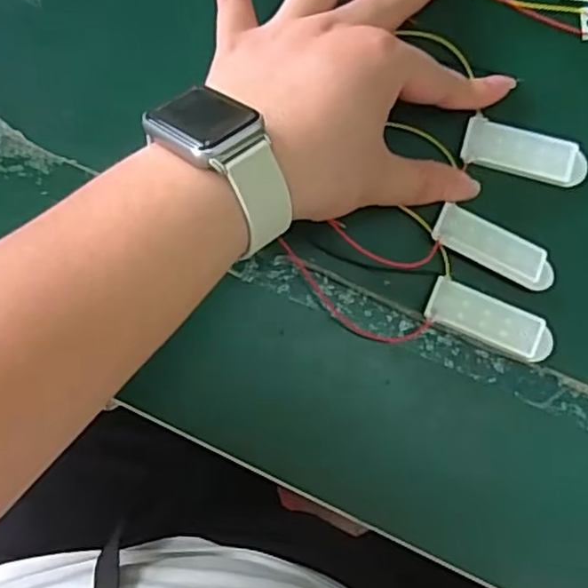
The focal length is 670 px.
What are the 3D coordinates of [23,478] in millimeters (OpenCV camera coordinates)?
(-102, 70, 241)

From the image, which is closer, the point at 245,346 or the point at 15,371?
the point at 15,371

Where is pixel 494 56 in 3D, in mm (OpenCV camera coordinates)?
(95, -116, 346)

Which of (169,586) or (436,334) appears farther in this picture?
(169,586)

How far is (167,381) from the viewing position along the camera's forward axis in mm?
316

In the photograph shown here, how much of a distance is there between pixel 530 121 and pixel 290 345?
0.519 feet

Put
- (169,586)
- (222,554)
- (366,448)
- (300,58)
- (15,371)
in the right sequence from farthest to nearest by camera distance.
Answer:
(222,554) → (169,586) → (366,448) → (300,58) → (15,371)

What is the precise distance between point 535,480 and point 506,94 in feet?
0.593

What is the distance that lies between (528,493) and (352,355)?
98mm

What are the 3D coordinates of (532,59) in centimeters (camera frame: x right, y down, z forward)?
(11.4, -11.5, 34.9)

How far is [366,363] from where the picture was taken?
32.4 centimetres

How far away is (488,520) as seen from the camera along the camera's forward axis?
1.046 ft

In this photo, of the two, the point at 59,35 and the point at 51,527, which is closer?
the point at 59,35

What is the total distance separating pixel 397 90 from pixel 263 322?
12.0 centimetres

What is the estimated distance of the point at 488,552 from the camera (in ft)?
1.037

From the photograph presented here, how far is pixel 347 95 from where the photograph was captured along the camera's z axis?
26.7 centimetres

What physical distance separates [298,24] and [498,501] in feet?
0.757

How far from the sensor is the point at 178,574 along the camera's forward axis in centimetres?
37.1

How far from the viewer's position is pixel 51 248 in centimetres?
22.6

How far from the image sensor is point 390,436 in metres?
0.321

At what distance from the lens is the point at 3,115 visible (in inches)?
12.62

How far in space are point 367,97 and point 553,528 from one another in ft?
0.680

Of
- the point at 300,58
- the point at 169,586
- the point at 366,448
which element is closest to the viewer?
the point at 300,58
